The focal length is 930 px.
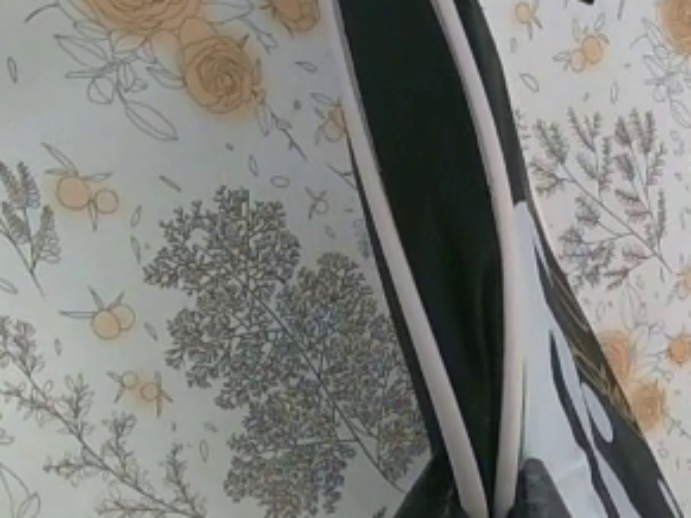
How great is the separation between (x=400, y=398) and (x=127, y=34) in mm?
181

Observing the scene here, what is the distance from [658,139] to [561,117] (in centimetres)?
6.4

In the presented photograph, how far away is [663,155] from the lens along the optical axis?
45.8cm

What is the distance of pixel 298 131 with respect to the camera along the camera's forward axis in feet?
1.218

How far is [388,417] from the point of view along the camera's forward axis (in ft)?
1.335

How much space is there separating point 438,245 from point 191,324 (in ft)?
0.815

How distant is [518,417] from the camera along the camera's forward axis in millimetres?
119

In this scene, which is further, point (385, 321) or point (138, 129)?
point (385, 321)

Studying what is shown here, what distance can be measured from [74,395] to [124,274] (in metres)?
0.047

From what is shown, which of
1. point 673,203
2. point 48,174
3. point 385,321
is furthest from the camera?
point 673,203

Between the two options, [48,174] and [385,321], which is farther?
[385,321]

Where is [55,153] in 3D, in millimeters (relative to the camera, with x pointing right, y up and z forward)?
(-95, 34, 335)

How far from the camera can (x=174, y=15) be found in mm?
346

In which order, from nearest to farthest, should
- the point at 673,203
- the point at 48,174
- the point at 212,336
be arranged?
the point at 48,174 → the point at 212,336 → the point at 673,203

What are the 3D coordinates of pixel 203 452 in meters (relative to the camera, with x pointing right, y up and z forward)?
(-0.055, -0.076, 0.372)

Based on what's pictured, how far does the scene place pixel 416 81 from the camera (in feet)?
0.450

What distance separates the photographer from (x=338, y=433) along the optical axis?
0.397 m

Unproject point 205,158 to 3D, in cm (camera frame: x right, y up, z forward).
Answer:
(-5.0, 3.6, 35.7)

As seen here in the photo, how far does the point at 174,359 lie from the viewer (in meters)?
0.362

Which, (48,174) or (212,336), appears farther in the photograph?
(212,336)

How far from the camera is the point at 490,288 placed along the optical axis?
123mm

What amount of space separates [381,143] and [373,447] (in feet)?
0.952

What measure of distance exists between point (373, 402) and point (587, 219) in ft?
0.454
